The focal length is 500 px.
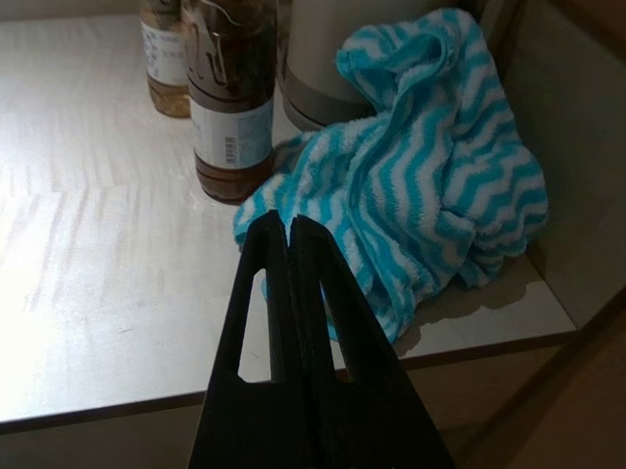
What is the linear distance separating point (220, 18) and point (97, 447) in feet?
0.995

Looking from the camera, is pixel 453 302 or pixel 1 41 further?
pixel 1 41

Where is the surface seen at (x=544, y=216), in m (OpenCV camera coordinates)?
(0.151, -0.012, 0.348)

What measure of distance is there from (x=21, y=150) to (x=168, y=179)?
146 millimetres

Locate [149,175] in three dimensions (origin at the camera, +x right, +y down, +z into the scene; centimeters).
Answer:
(-14.7, -5.3, 43.1)

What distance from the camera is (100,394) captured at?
0.987 feet

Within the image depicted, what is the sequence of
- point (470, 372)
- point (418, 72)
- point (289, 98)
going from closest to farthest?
point (418, 72), point (470, 372), point (289, 98)

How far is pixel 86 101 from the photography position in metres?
0.489

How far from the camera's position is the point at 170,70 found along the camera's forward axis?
0.445m

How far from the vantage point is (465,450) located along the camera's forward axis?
523 millimetres

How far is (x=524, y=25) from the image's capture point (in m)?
0.375

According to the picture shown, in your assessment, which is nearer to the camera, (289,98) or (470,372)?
(470,372)

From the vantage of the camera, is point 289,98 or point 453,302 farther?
point 289,98

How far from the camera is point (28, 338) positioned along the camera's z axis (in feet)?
1.048

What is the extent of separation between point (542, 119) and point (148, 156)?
32.2 centimetres

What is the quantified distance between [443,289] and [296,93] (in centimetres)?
22.5

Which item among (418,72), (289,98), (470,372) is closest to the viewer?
(418,72)

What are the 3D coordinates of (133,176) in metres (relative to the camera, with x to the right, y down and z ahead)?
(-0.162, -0.052, 0.429)

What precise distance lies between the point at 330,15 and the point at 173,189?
0.625 ft

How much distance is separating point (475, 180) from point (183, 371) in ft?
0.726

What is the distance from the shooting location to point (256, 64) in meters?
0.327

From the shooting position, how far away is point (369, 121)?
333 mm

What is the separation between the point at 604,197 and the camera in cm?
33.5
